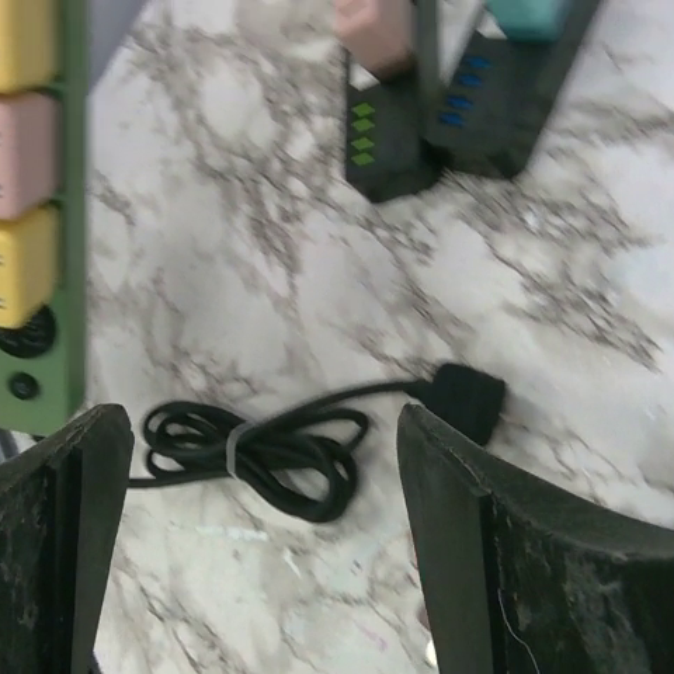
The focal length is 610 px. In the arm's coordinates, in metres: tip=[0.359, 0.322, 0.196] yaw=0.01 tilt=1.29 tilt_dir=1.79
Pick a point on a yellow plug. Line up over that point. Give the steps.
Yellow plug: pixel (4, 273)
Spot straight below the gripper: (499, 485)
Error right in the image ≈ -0.112 m
Error up in the image ≈ 0.068 m
Image right, in the arm's axes = (cos(yaw), sin(yaw)) = (cos(0.01), sin(0.01)) = (1.000, 0.010)
Image up, in the arm's axes = (-sin(yaw), cos(yaw)) = (-0.010, 1.000)
Move = error right · image right + error up · image up = -0.112 · (1.000, 0.010) + 0.068 · (-0.010, 1.000) = (-0.113, 0.067) m
Target = tip + move = (0.359, 0.322) + (-0.113, 0.067) = (0.246, 0.389) m
Distance to move = √((-0.113)² + 0.067²) = 0.131 m
Lined up before the move (within 0.02 m)? 0.131 ≥ 0.02, so no
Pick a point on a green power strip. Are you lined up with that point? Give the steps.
Green power strip: pixel (28, 361)
Spot straight below the gripper: (499, 485)
Error right in the image ≈ -0.178 m
Error up in the image ≈ 0.061 m
Image right, in the arm's axes = (cos(yaw), sin(yaw)) = (cos(0.01), sin(0.01)) = (1.000, 0.010)
Image up, in the arm's axes = (-sin(yaw), cos(yaw)) = (-0.010, 1.000)
Move = error right · image right + error up · image up = -0.178 · (1.000, 0.010) + 0.061 · (-0.010, 1.000) = (-0.179, 0.059) m
Target = tip + move = (0.359, 0.322) + (-0.179, 0.059) = (0.180, 0.381) m
Distance to move = √((-0.179)² + 0.059²) = 0.188 m
Lined up (within 0.02 m)? 0.188 ≥ 0.02, so no
